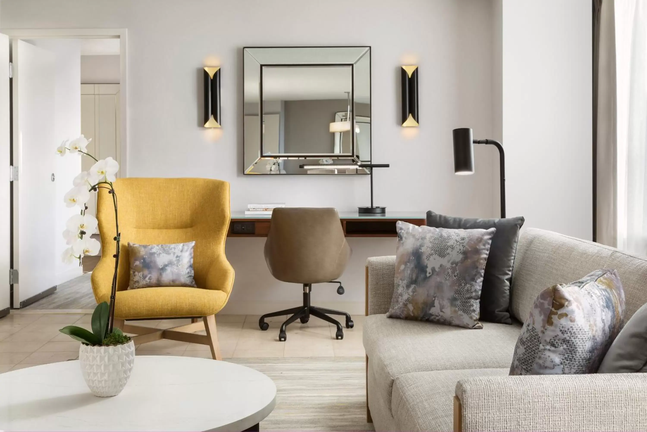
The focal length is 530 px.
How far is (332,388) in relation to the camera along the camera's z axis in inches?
95.5

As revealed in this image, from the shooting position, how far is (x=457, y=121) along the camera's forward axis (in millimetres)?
3930

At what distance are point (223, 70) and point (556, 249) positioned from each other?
2852 millimetres

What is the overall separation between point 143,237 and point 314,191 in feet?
4.37

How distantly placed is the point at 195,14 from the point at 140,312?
7.73 ft

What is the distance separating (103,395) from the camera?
139 cm

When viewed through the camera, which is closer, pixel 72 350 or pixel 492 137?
pixel 72 350

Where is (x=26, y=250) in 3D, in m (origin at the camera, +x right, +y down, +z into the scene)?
(-2.33, 0.27, 4.14)

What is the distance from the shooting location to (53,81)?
4562 mm

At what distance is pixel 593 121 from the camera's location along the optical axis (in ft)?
12.1

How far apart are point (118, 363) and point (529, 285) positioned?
140 cm

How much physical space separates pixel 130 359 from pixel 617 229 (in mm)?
3103

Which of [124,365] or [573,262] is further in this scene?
[573,262]

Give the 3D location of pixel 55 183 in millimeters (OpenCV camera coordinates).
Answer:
(-2349, -285, 4637)

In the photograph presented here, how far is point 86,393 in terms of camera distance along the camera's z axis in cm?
142

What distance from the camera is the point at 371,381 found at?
1.94m

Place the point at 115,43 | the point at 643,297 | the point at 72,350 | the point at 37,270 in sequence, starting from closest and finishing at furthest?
the point at 643,297 → the point at 72,350 → the point at 37,270 → the point at 115,43

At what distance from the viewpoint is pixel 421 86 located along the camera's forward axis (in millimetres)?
3930

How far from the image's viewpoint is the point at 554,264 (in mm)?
1793

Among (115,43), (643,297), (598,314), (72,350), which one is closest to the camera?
(598,314)

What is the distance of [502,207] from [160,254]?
72.5 inches

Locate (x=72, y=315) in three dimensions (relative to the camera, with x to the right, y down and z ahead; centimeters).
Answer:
(-185, 73, 388)

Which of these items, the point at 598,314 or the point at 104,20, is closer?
the point at 598,314
